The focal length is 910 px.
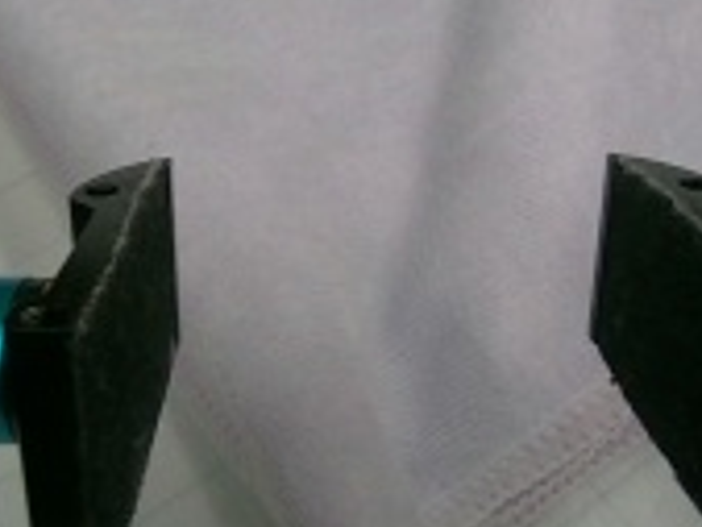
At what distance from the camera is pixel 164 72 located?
194 mm

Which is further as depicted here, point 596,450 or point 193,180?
point 193,180

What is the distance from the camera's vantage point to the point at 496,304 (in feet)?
0.522

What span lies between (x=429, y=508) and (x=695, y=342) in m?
0.065

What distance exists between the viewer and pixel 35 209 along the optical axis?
0.176 meters

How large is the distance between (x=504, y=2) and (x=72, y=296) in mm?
153

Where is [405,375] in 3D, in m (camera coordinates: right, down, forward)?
(0.009, 0.018, 0.152)

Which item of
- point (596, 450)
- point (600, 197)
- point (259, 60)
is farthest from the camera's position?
point (259, 60)

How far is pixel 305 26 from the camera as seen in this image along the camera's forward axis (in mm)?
199

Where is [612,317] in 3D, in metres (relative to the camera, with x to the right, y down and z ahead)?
(0.029, 0.006, 0.102)

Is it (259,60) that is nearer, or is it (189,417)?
(189,417)

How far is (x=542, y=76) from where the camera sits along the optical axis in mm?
189

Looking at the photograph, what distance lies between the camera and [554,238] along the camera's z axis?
0.546 ft

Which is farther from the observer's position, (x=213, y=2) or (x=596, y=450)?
(x=213, y=2)

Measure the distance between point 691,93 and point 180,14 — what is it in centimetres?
11.2

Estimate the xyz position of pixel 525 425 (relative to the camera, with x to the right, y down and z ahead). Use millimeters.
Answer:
(27, 25, 148)

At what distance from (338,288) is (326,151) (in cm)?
3.2

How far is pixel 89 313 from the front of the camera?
2.87 inches

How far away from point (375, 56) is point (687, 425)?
12.5 centimetres

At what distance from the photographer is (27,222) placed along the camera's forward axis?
174 mm

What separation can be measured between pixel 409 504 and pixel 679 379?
0.062 m

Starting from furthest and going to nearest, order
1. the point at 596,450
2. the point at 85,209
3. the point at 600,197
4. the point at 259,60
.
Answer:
1. the point at 259,60
2. the point at 600,197
3. the point at 596,450
4. the point at 85,209

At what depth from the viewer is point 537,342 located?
0.155 meters
